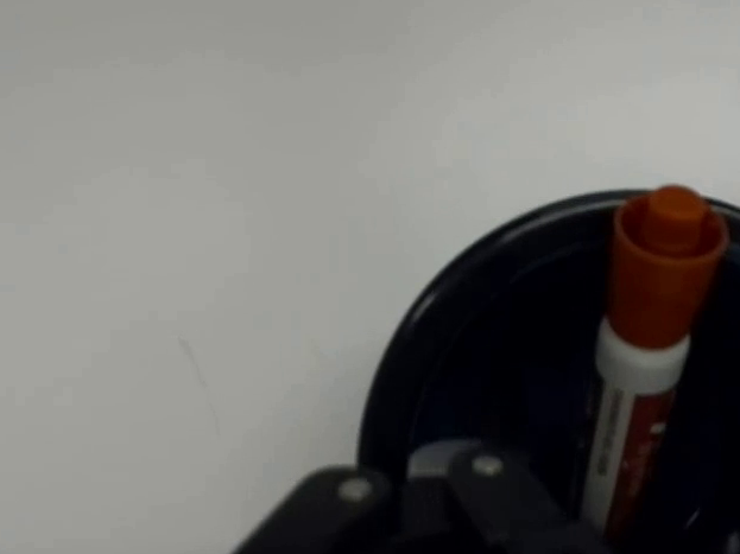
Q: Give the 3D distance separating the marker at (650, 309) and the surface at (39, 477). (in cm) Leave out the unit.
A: 18.5
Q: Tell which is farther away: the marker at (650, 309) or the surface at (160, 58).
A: surface at (160, 58)
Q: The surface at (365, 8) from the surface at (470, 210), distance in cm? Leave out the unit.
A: 6.4
